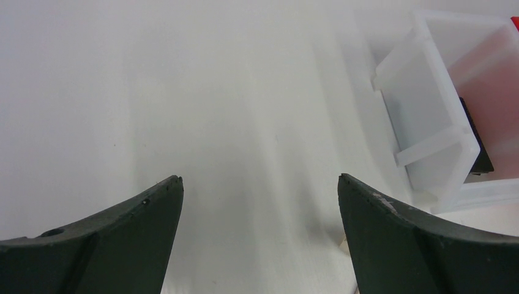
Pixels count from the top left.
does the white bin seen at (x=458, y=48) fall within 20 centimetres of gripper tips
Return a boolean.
False
